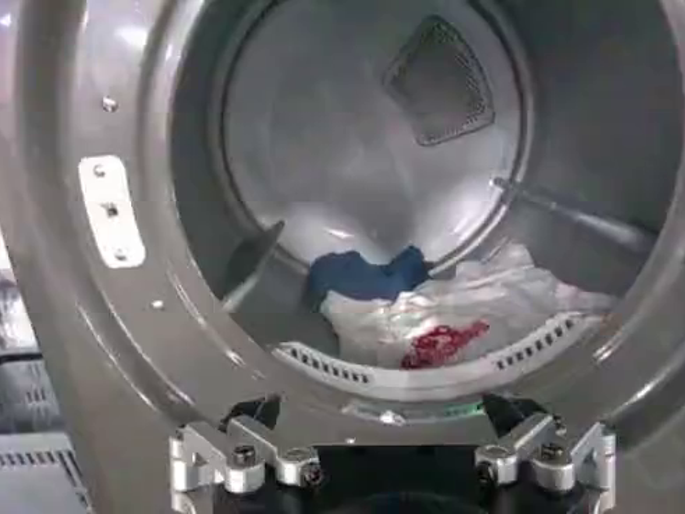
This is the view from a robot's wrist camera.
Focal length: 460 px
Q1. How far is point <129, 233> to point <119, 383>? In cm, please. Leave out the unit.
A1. 1.4

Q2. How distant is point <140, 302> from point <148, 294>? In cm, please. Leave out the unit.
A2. 0.1

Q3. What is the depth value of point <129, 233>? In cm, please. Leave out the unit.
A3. 3.9

